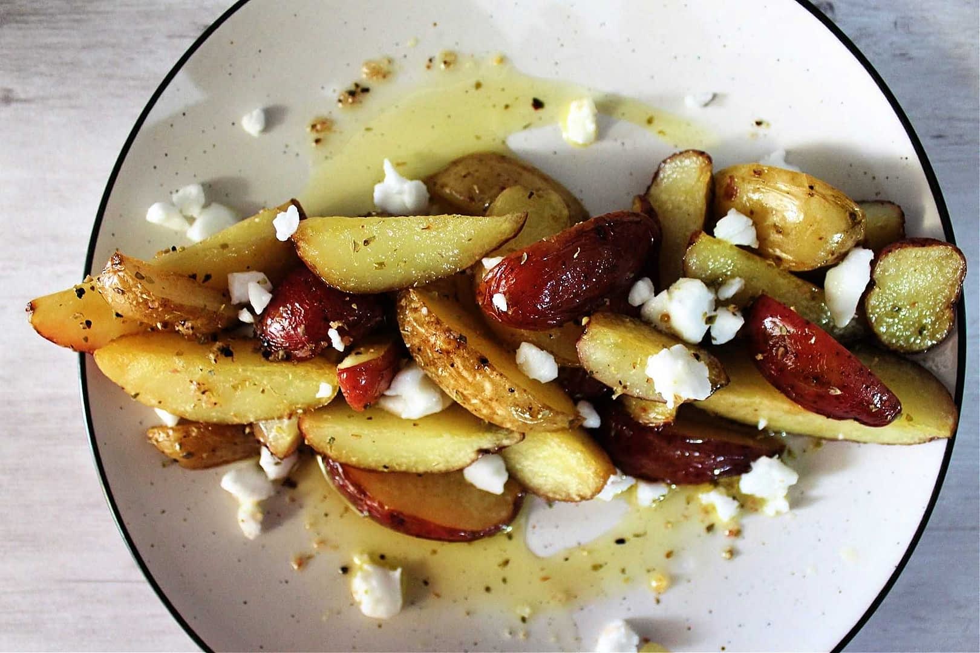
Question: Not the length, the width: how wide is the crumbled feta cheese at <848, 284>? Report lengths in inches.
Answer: Approx. 0.4 inches

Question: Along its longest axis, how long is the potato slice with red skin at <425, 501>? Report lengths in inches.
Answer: Approx. 2.2 inches

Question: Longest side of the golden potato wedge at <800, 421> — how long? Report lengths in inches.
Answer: Approx. 2.8 inches

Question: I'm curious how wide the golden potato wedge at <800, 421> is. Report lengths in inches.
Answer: Approx. 1.0 inches

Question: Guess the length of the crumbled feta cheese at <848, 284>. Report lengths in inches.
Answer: Approx. 0.8 inches

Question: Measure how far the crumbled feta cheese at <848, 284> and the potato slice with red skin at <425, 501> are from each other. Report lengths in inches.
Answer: Approx. 5.0 inches

